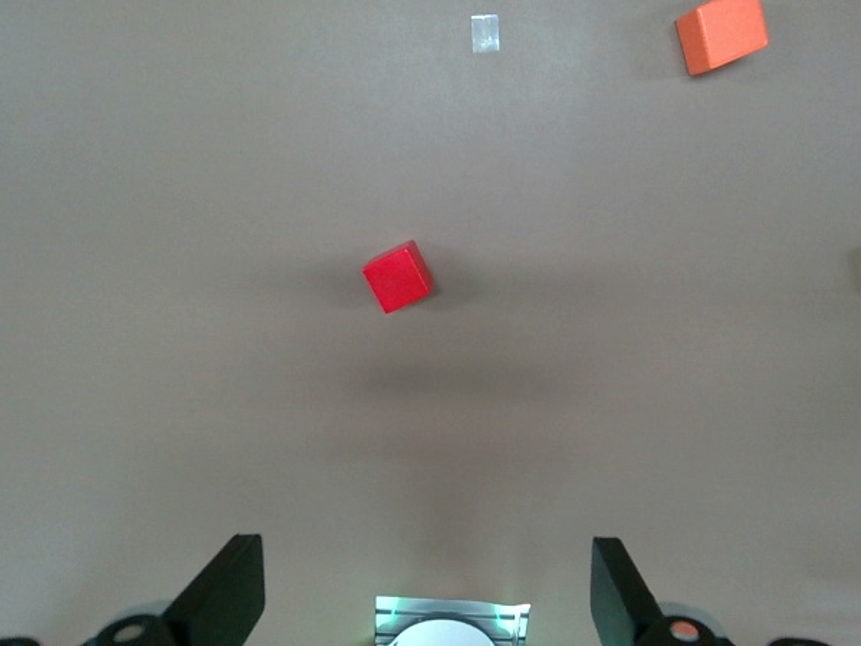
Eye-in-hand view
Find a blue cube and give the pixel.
not in frame
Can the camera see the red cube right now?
yes
